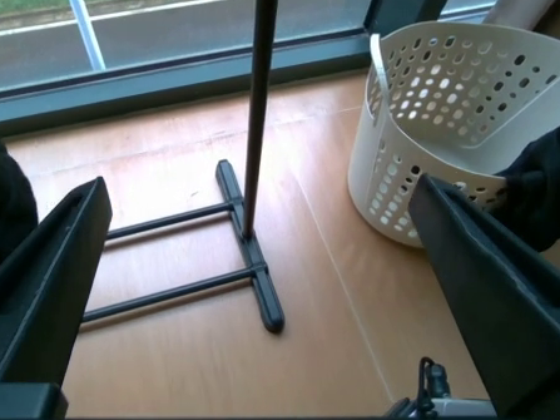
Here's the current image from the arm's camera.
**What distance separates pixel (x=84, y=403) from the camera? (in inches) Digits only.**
26.3

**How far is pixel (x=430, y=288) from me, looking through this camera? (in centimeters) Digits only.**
89.3

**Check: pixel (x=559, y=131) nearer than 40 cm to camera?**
no

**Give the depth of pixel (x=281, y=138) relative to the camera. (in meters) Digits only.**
1.051

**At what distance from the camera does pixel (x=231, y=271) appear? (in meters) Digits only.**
0.839

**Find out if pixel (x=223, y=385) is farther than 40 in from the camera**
no

